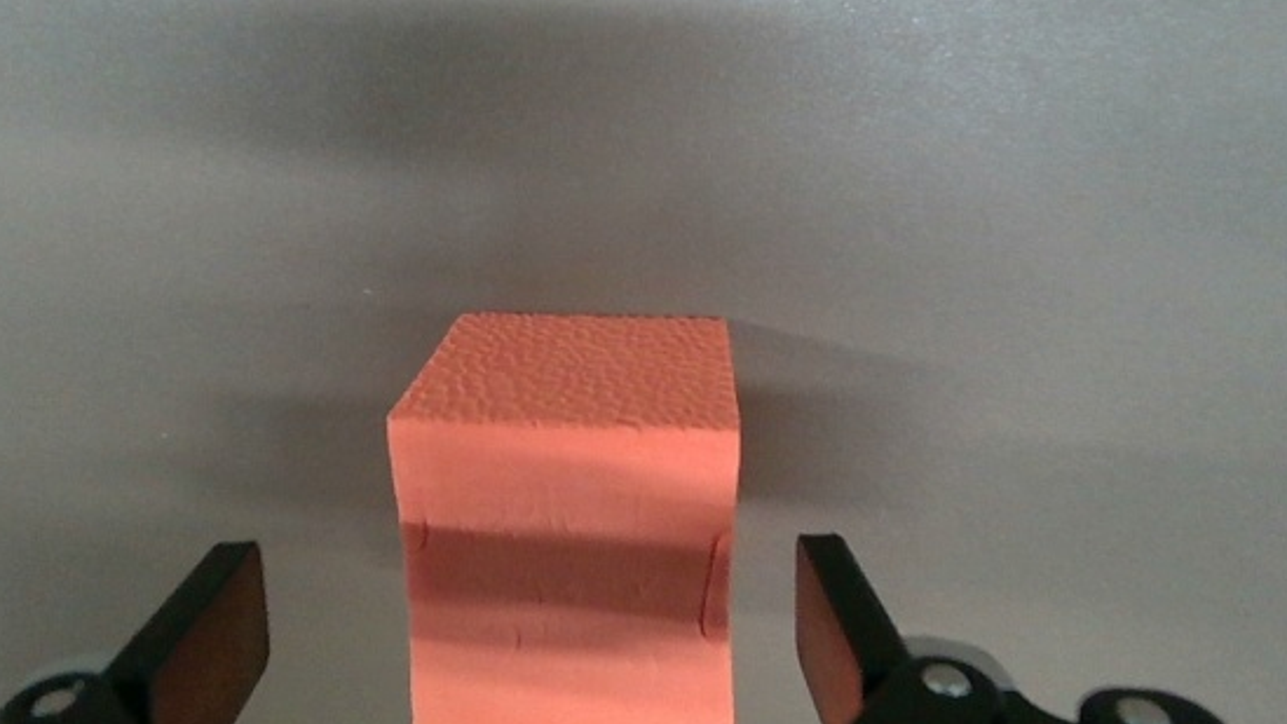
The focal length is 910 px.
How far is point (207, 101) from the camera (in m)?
0.193
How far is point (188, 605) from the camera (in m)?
0.132
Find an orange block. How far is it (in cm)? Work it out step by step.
Pixel: (566, 446)
Endpoints: (404, 530), (730, 536)
Apparent span = sqrt((730 - 404)**2 + (536 - 530)**2) = 326 px
Actual span ~ 5.4 cm
Distance = focal length * actual span / apparent span = 910 * 5.4 / 326 = 15.1 cm
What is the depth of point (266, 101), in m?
0.192
